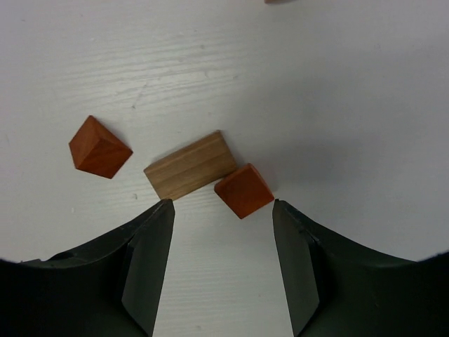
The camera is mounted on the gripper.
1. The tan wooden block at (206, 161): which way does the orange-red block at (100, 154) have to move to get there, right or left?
right
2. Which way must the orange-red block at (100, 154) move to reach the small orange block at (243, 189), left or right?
right
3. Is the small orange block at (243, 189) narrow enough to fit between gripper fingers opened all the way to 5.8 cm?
yes
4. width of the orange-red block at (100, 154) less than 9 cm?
yes
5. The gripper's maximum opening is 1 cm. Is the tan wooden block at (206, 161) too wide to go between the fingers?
yes
